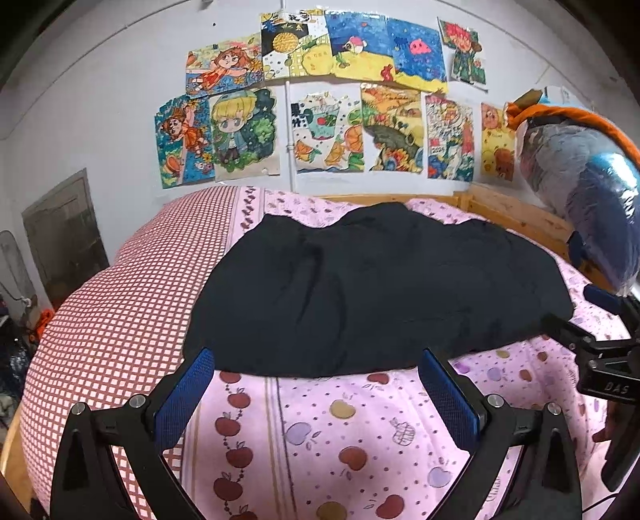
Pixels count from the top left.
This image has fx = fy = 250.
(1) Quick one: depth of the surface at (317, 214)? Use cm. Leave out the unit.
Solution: 63.1
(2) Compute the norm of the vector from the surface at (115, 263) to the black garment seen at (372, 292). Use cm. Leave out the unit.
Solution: 40.5
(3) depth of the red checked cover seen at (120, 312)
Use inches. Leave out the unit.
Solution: 8.6
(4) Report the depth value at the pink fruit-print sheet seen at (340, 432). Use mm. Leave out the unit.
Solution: 172
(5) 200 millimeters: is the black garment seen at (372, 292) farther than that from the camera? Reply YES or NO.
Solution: YES
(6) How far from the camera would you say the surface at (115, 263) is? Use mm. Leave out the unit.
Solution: 315
